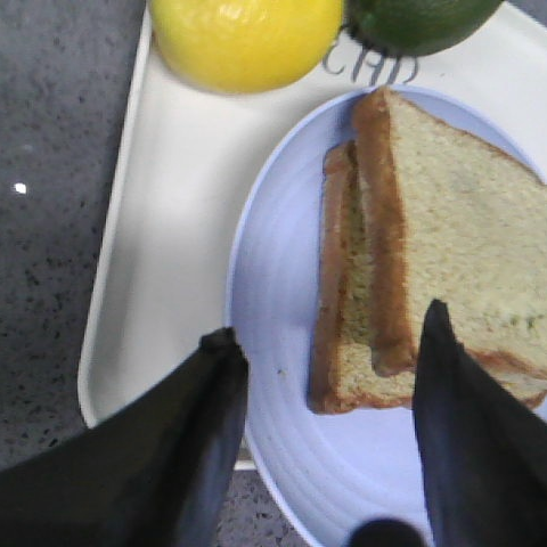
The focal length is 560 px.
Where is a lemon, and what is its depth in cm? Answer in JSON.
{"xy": [234, 46], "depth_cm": 20.0}
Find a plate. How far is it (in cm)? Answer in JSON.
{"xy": [340, 472], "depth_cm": 23.0}
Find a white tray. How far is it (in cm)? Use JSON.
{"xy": [196, 147], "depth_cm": 23.2}
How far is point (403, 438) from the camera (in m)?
0.254
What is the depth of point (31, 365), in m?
0.191
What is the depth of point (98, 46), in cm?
21.7
